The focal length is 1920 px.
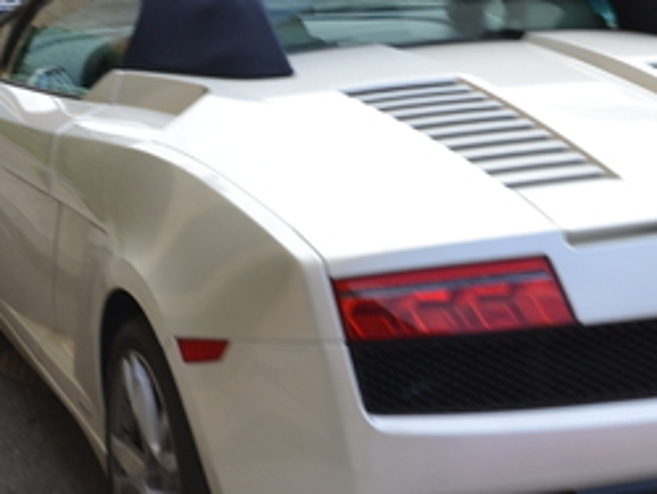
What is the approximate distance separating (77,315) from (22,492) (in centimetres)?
81

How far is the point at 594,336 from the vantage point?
3.14 m

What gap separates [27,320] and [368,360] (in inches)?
78.2

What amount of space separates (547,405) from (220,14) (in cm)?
152

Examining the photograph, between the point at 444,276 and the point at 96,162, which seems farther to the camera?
the point at 96,162

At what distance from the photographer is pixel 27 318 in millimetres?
4907

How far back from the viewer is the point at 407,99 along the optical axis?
12.8ft

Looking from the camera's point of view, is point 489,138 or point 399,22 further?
point 399,22

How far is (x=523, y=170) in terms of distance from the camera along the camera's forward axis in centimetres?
340

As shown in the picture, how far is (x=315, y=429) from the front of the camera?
3.14 m

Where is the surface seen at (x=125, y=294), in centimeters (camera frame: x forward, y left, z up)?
(386, 41, -10)

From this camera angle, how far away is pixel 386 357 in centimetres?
310

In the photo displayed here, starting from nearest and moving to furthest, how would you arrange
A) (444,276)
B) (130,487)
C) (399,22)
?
(444,276), (130,487), (399,22)

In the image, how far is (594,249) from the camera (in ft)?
10.3

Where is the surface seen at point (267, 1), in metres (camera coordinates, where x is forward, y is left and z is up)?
(4.60, 0.14, 0.59)

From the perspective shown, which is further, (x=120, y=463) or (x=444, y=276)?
(x=120, y=463)

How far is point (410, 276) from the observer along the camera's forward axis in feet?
10.2

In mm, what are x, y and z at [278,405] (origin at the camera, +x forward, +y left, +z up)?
(3198, 83, -263)

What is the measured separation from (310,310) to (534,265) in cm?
37

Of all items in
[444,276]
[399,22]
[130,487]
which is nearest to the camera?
[444,276]

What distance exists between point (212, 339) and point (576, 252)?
2.18 feet

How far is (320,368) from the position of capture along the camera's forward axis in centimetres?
311

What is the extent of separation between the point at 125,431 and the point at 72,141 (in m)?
0.79
